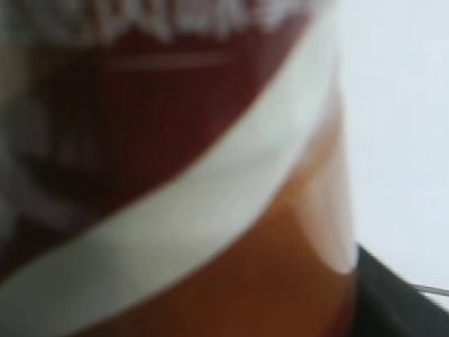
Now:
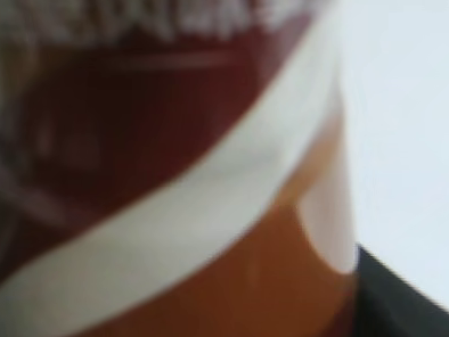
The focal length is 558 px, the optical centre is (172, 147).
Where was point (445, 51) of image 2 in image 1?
out of view
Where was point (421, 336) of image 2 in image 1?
on the gripper
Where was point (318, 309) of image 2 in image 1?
on the gripper
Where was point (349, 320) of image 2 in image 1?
on the gripper
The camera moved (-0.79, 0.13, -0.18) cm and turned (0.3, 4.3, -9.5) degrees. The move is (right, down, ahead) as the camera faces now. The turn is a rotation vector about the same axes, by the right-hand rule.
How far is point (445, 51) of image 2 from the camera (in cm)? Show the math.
Match in image 1: out of view, so can't triangulate
Depth by eye ≈ 41.3 cm
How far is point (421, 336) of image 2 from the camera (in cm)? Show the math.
Match in image 1: it moves with the camera, so can't triangulate
Depth by eye ≈ 7.6 cm
